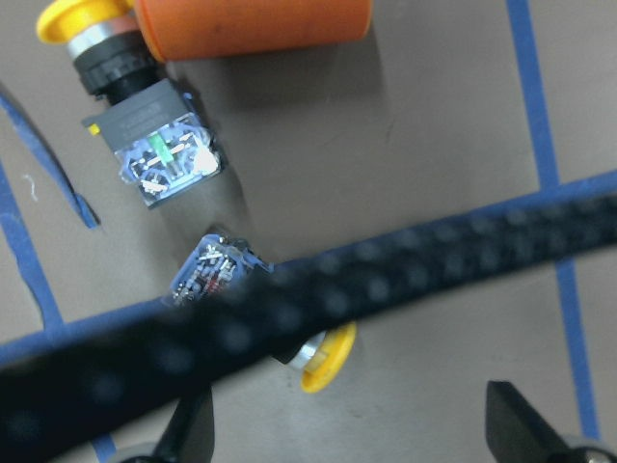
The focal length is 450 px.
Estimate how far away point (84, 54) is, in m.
0.15
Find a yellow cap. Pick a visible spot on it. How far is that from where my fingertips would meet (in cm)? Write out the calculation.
Where the fingertips would meet: at (345, 393), depth ≈ 16.0 cm
Yellow cap: at (326, 364), depth ≈ 18.4 cm
Forward = object depth − fingertip depth = 18.4 − 16.0 = 2.4 cm
Right of the fingertips ≈ -0.6 cm
Down from the fingertips ≈ -0.4 cm
Straight-line distance = √(forward² + right² + down²) = √(2.4² + (-0.6)² + (-0.4)²) = 2.5 cm
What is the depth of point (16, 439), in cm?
13.6
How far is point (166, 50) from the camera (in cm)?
15.7
